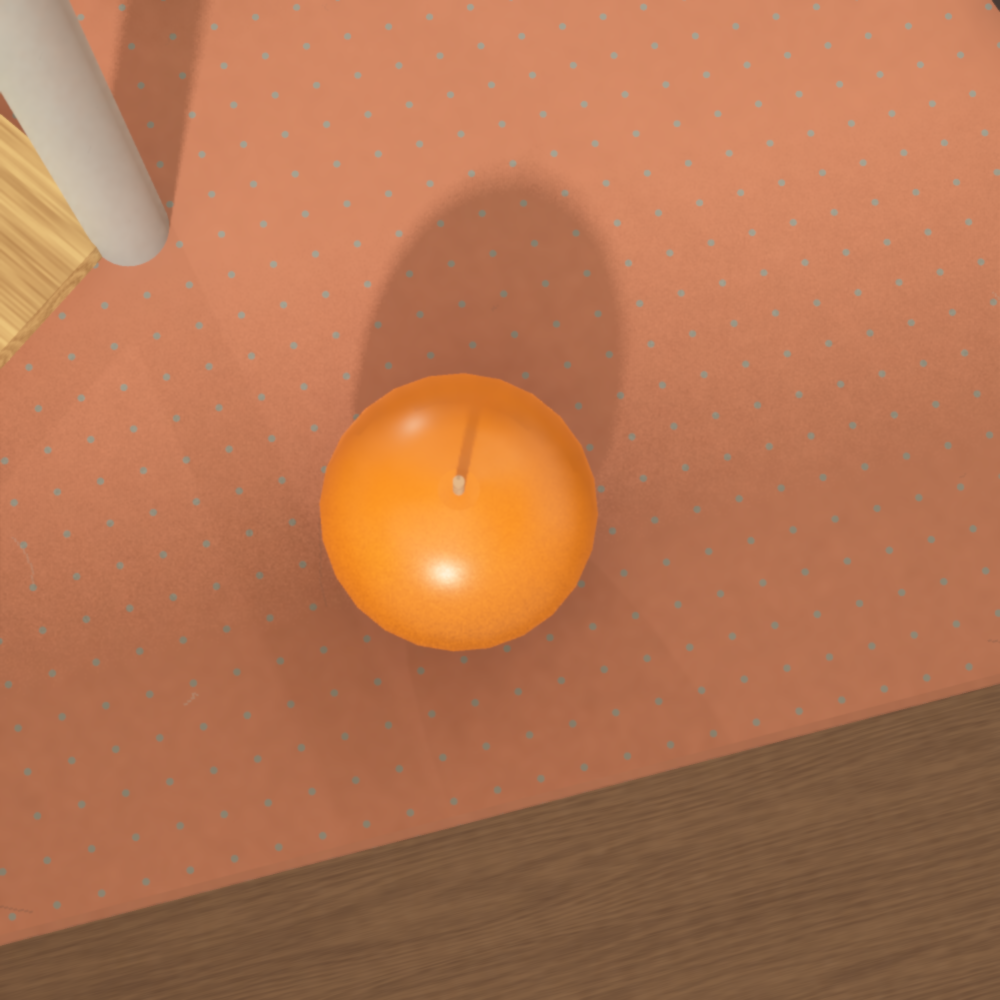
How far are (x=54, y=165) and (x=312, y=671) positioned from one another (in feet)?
0.445

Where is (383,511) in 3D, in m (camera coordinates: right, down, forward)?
(-0.025, 0.002, 0.452)

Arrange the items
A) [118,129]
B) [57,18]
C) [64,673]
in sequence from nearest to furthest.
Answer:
1. [57,18]
2. [118,129]
3. [64,673]

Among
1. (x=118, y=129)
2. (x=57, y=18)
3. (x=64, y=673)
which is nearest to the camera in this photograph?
(x=57, y=18)

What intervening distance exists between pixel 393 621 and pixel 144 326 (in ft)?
0.353

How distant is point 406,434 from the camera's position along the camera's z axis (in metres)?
0.455

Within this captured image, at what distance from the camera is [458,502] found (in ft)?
1.473

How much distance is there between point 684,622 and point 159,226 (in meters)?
0.160

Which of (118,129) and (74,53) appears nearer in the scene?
(74,53)

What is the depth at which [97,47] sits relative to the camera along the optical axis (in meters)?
0.527

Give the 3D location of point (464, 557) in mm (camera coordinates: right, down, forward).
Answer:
(-8, 12, 449)

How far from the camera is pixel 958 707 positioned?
124.9 cm

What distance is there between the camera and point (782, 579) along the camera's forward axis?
0.507 meters

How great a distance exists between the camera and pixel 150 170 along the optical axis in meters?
0.521

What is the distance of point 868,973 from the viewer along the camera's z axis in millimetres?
1222

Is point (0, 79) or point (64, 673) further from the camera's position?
point (64, 673)

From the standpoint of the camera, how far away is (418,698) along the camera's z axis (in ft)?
1.641

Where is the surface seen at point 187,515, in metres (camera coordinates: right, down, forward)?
(-0.076, 0.004, 0.507)

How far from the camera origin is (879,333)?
1.698 ft

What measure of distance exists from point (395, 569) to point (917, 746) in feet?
2.783

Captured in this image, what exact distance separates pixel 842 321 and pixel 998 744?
0.782 m

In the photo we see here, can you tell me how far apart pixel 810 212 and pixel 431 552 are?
145mm
